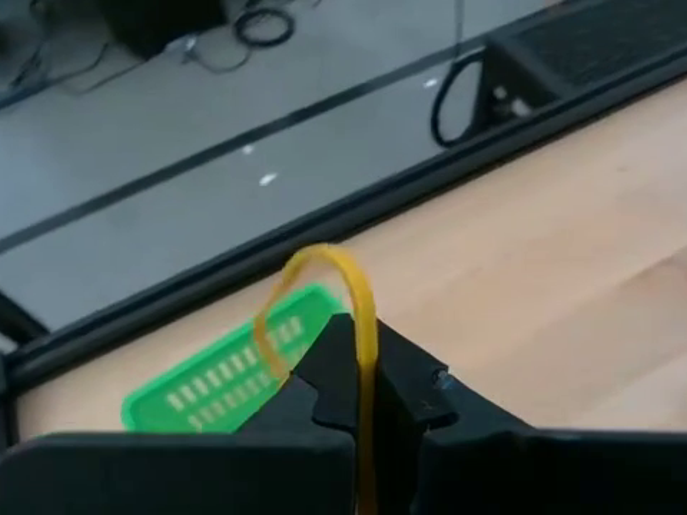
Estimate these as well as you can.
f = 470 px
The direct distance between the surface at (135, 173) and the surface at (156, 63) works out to 69 cm.
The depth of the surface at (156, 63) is 201 cm.
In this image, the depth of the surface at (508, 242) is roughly 31 cm.
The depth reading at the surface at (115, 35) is 201 cm.
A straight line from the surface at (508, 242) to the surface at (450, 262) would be 4 cm long.
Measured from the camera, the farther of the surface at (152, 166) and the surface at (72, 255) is the surface at (152, 166).
